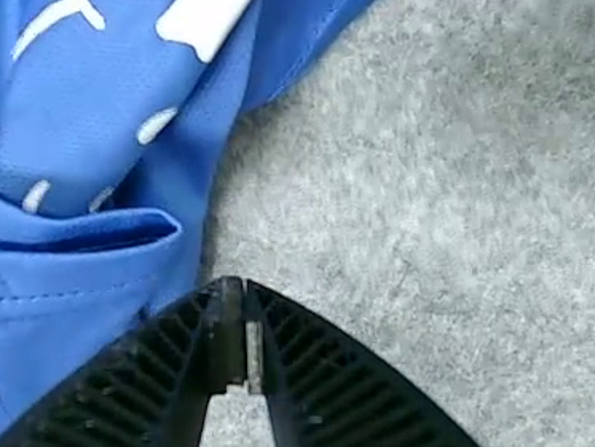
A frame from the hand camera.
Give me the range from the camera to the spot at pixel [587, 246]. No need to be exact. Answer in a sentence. The spot at pixel [587, 246] has a depth from the camera of 20 cm.
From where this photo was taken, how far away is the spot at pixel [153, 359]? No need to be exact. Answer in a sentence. In camera coordinates, the spot at pixel [153, 359] has a depth of 11 cm.
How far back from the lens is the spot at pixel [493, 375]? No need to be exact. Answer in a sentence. From the viewpoint of this photo, the spot at pixel [493, 375] is 22 cm away.
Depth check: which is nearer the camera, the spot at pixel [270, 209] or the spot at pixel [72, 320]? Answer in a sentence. Of the spot at pixel [270, 209] and the spot at pixel [72, 320], nearest the camera position is the spot at pixel [72, 320].
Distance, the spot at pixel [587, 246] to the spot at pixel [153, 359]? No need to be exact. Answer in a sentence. Between the spot at pixel [587, 246] and the spot at pixel [153, 359], the distance is 14 cm.
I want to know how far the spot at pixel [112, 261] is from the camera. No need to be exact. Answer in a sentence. The camera sees the spot at pixel [112, 261] at a depth of 14 cm.
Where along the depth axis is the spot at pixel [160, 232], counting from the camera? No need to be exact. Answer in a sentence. The depth at the spot at pixel [160, 232] is 15 cm.
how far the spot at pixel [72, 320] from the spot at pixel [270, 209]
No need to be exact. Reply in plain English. Straight-line distance, the spot at pixel [72, 320] to the spot at pixel [270, 209]: 7 cm.
